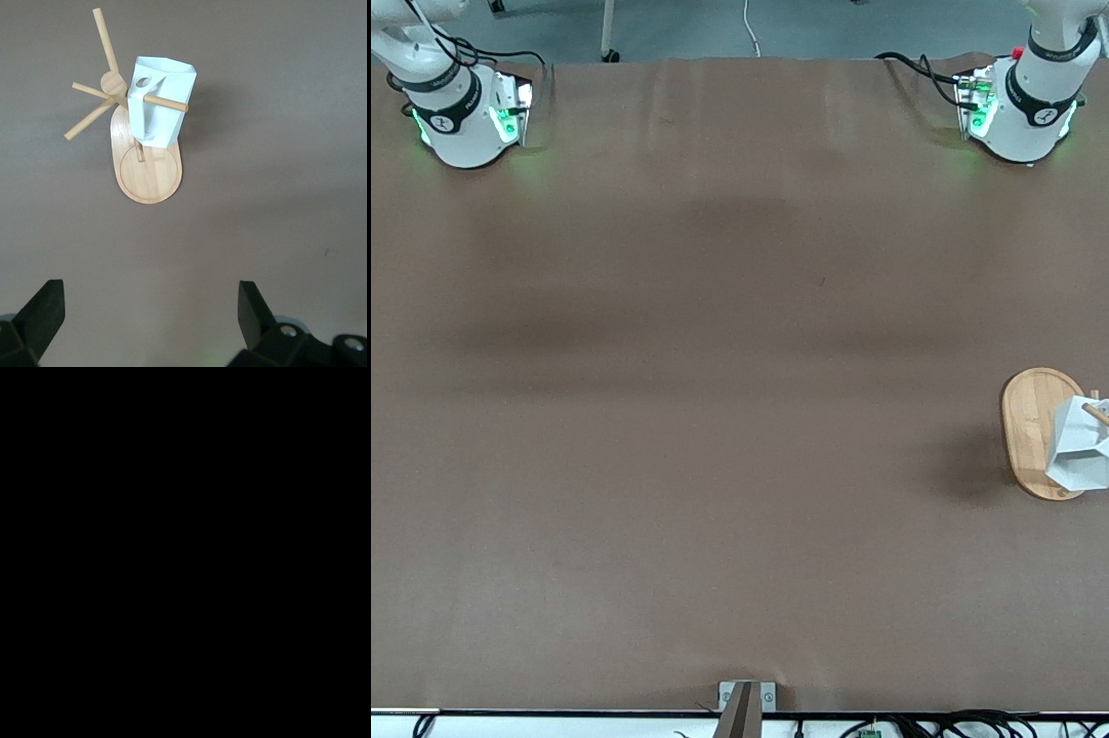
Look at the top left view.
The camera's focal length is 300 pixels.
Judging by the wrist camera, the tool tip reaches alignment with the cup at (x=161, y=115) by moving up.
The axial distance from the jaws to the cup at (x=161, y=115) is nine inches.
